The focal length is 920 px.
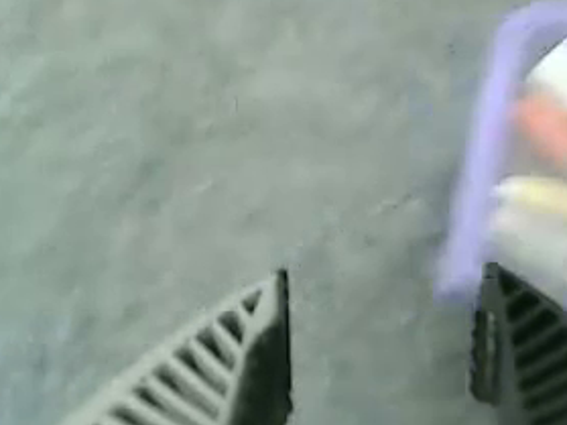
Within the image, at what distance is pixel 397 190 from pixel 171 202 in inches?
3.01

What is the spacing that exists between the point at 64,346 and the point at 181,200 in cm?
5.9

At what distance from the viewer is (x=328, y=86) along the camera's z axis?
12.90 inches

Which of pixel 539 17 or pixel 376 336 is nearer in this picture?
pixel 376 336

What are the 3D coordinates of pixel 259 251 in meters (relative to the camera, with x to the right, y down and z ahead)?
(-0.008, 0.013, 0.306)

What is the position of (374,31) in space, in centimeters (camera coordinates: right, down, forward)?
(3.4, -6.7, 33.6)

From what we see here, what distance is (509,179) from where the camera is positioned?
1.025ft

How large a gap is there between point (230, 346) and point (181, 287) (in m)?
0.188

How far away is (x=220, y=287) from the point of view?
0.302 m

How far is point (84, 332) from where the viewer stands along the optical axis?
11.67 inches

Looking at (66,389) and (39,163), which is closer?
(66,389)

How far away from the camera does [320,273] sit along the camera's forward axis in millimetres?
304

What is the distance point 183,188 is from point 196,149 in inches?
0.58

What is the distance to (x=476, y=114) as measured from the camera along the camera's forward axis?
0.325 metres

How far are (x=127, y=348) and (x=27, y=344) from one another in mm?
30

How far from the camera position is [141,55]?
0.330 m

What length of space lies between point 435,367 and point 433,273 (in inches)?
1.21

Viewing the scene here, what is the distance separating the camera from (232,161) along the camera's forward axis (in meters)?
0.317

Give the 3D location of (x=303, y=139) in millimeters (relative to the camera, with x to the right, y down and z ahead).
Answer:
(7, -26, 320)

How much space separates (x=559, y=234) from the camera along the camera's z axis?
306mm

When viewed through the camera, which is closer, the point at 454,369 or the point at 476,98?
the point at 454,369
